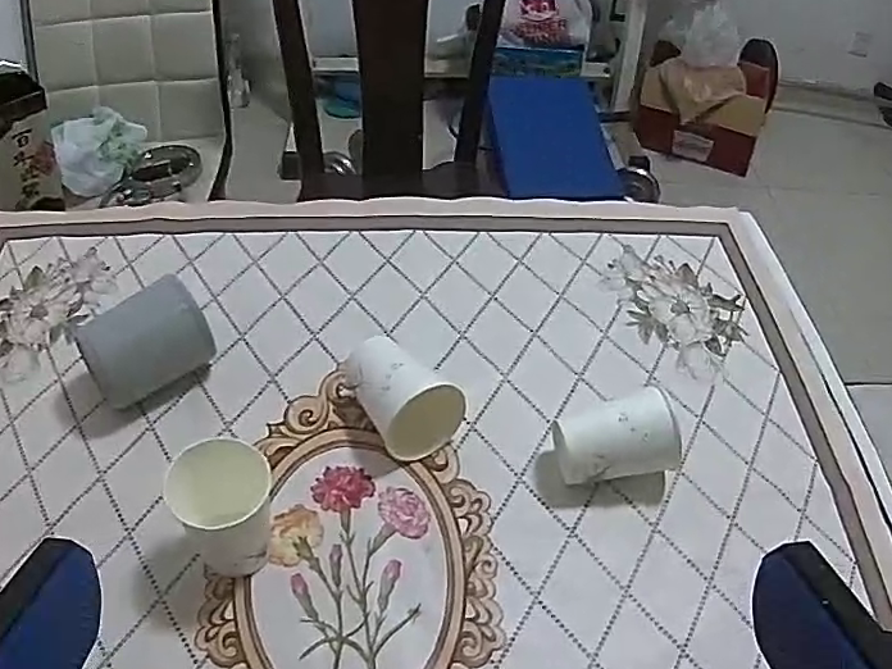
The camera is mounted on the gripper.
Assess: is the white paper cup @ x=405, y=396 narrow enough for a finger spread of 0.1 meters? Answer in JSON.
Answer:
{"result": true}
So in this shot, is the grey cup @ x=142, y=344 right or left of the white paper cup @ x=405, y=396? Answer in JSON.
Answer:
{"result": "left"}
